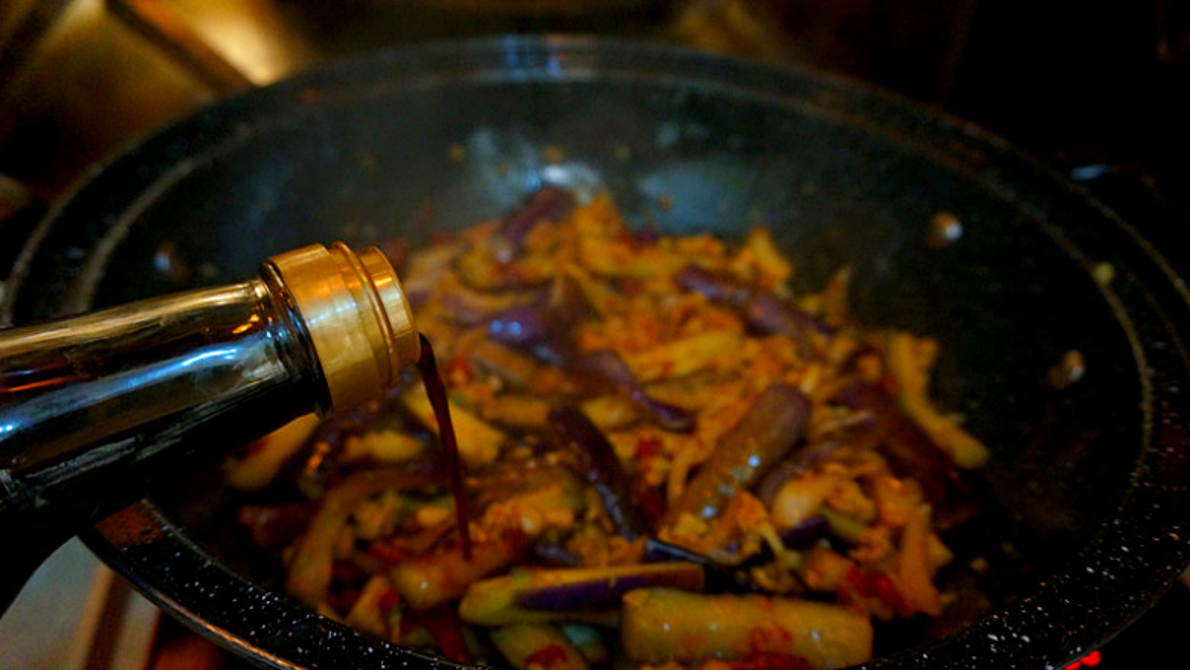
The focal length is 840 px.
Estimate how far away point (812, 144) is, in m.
0.331
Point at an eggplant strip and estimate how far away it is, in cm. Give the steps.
Pixel: (746, 452)
Opposite edges: (672, 521), (803, 394)
Span in pixels = sqrt((803 - 672)^2 + (521 - 394)^2) = 182 px
Real span: about 5.7 cm
Depth = focal length * real span / span in pixels = 840 * 5.7 / 182 = 26.3 cm
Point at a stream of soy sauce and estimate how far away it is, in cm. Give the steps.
Pixel: (446, 438)
Opposite edges: (423, 335), (470, 559)
Span in pixels = sqrt((470 - 423)^2 + (559 - 335)^2) = 229 px
Real span: about 5.6 cm
Depth = focal length * real span / span in pixels = 840 * 5.6 / 229 = 20.5 cm
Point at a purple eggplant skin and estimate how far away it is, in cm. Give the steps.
Pixel: (569, 591)
Opposite edges: (459, 606), (701, 573)
Span in pixels = sqrt((701 - 459)^2 + (606 - 573)^2) = 244 px
Real span: about 6.4 cm
Depth = focal length * real span / span in pixels = 840 * 6.4 / 244 = 22.0 cm
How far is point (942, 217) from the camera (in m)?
0.303
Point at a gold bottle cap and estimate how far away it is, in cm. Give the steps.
Pixel: (351, 318)
Opposite edges: (316, 244), (386, 388)
Span in pixels = sqrt((386 - 316)^2 + (388 - 244)^2) = 160 px
Real span: about 2.8 cm
Depth = focal length * real span / span in pixels = 840 * 2.8 / 160 = 14.7 cm
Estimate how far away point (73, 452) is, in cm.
14.6
